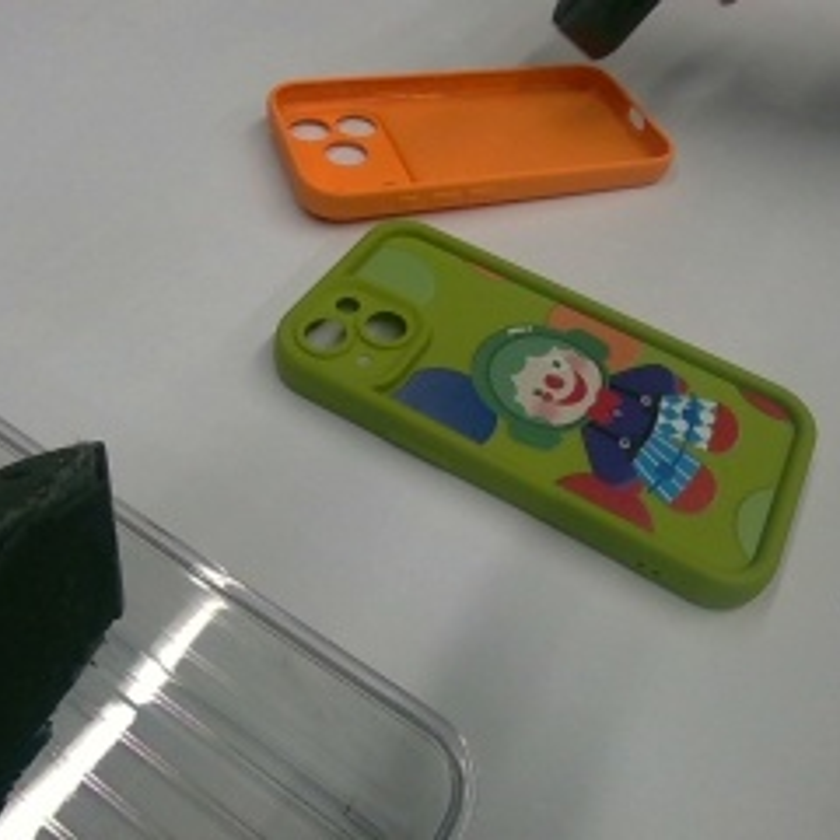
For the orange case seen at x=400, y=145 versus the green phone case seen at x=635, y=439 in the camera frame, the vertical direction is up.
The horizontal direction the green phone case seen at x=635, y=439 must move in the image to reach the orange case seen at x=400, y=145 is left.
